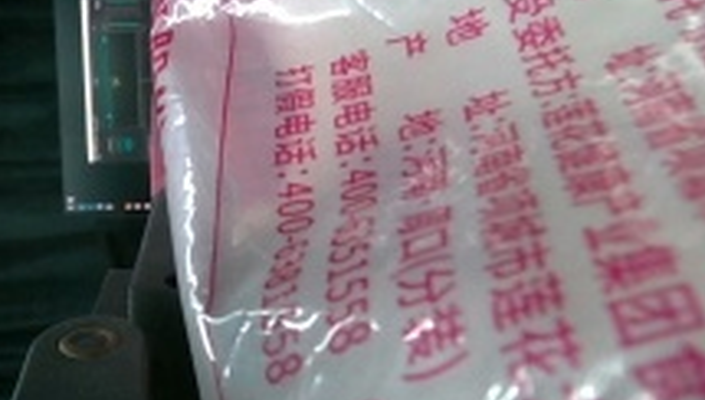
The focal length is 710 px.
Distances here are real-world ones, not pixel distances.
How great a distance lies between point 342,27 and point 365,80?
1.4cm

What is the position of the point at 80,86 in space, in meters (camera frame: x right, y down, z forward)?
(-0.870, -0.364, 2.198)

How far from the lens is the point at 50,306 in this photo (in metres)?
2.836

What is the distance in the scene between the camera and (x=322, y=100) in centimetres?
11.6

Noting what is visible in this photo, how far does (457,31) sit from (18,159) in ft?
9.891

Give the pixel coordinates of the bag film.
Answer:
(542, 250)

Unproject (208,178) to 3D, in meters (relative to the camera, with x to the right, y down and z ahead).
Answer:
(-0.022, -0.003, 0.105)

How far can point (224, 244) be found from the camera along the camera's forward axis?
95 mm

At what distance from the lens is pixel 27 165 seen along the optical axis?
2.793 metres

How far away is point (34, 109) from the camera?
2.775m

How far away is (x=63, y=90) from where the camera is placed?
2.194 meters

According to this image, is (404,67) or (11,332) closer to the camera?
(404,67)

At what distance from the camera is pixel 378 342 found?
7.6 centimetres

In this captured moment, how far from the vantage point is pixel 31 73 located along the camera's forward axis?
9.094 feet

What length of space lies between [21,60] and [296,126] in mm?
3027

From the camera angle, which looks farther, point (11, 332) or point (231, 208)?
point (11, 332)

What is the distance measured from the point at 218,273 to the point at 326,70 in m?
0.044
